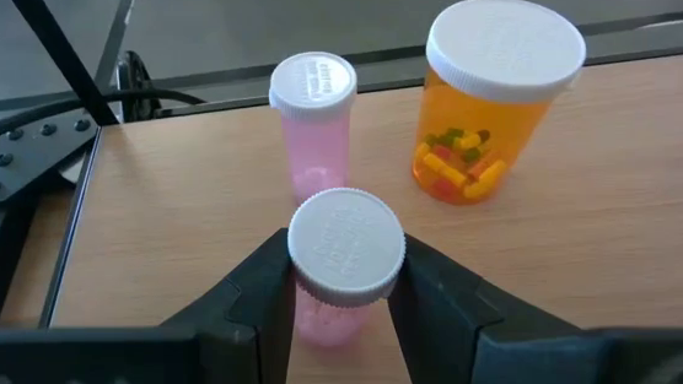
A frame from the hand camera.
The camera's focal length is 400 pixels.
Can I get the width of the bottle @ (485, 98)?
Maybe 4.4 centimeters.
What's the depth of the shelf @ (215, 198) in this frame?
It's roughly 17.5 centimeters from the lens.
How long is the bottle @ (485, 98)?
Around 7.5 centimeters long.
